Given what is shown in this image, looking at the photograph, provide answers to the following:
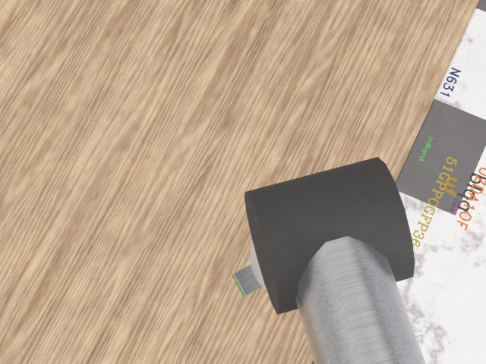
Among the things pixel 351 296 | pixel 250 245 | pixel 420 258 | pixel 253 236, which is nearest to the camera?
pixel 351 296

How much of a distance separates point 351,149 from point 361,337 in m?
1.64

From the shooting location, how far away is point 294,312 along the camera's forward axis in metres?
2.14

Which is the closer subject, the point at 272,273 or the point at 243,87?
the point at 272,273

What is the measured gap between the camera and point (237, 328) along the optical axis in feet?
6.99

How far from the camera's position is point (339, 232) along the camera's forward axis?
679mm

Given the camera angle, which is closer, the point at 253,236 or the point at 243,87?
the point at 253,236

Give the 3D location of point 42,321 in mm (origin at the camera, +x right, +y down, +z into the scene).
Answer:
(-368, 257, 2139)

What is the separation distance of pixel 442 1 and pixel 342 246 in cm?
179.1

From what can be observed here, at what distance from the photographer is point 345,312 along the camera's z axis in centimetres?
64.9

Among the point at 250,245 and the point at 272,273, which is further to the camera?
the point at 250,245

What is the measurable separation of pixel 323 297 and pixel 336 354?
0.04 m

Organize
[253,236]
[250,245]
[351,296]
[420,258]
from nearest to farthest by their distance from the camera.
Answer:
1. [351,296]
2. [253,236]
3. [420,258]
4. [250,245]

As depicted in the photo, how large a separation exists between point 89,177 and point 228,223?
0.28 metres

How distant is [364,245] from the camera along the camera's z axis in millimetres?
680

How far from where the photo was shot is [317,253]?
67.8cm

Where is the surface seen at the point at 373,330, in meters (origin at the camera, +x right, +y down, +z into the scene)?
(0.072, 0.082, 0.639)

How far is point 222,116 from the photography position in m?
2.29

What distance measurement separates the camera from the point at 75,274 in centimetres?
217.2

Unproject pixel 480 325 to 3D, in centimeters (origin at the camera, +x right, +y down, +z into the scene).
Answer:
(24.3, 14.7, 118.8)

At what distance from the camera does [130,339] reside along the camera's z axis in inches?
83.63
